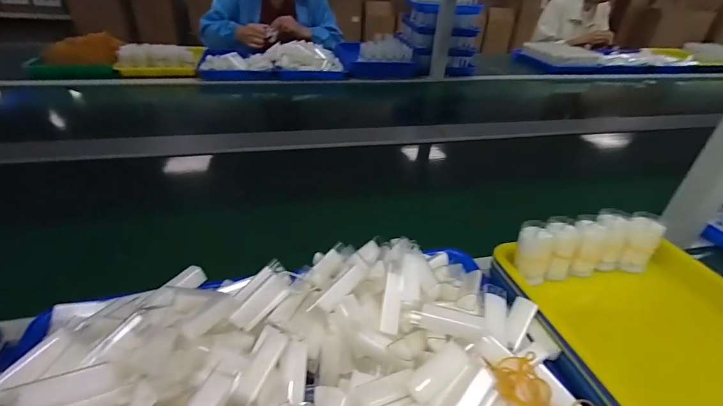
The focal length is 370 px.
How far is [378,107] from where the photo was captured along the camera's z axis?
5.642 feet

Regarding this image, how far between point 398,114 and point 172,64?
3.158 feet

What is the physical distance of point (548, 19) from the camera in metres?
1.87

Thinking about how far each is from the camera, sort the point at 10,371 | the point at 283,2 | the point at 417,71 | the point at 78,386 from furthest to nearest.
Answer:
the point at 283,2
the point at 417,71
the point at 10,371
the point at 78,386

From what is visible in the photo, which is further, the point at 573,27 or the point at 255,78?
the point at 573,27

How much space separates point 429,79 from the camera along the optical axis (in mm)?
1338

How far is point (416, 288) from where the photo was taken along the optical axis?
36.1cm

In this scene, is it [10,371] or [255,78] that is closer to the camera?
[10,371]

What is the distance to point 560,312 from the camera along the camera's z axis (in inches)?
21.37

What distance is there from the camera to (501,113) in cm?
238.6

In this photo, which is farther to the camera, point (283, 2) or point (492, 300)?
point (283, 2)

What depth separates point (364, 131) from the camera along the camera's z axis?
124.8cm

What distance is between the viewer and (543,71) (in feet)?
5.15

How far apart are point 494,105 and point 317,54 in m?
1.47

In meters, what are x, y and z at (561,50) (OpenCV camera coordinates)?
(0.820, -0.624, 1.531)

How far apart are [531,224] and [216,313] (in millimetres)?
350

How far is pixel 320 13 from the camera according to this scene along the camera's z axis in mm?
1588

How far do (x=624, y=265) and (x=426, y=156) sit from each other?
1.05 m

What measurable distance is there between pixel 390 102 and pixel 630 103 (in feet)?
4.28

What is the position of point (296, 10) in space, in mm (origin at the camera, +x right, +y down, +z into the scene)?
(-264, -784, 1522)

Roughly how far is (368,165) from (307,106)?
52.1 centimetres

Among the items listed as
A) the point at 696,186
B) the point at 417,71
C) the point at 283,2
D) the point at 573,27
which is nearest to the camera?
the point at 696,186

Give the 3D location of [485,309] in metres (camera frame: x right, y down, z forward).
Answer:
(0.125, 0.108, 0.376)
